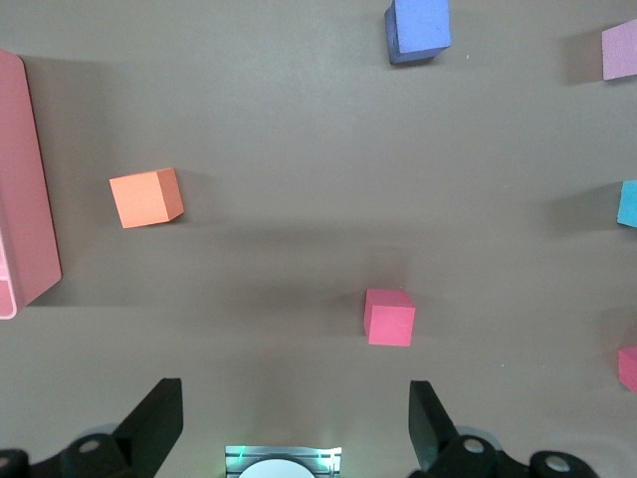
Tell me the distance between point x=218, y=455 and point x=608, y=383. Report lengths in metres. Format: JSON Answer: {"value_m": 0.664}
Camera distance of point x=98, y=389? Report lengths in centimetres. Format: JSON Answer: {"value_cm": 61.6}
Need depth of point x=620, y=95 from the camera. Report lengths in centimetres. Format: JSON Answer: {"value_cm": 50.6}
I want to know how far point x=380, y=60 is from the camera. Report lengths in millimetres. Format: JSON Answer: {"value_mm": 489}
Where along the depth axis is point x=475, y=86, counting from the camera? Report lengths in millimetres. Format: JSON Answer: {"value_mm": 500}
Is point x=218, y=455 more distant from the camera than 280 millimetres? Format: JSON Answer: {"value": true}
